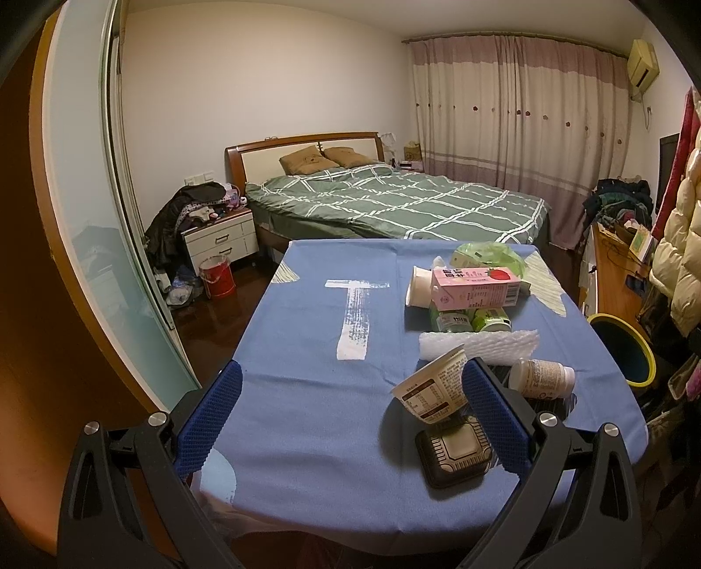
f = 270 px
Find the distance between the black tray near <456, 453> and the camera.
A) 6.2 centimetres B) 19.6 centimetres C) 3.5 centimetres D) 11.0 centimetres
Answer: B)
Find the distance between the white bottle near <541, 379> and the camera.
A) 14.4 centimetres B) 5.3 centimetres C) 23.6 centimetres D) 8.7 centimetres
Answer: C)
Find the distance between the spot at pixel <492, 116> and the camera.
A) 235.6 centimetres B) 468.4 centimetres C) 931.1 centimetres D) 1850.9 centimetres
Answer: A)
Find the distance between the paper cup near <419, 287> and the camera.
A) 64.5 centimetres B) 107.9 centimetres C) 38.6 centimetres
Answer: C)
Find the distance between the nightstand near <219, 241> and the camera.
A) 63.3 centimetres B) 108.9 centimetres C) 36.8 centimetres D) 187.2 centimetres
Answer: D)
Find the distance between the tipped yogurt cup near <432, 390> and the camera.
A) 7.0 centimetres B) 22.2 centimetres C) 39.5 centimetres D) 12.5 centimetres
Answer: B)
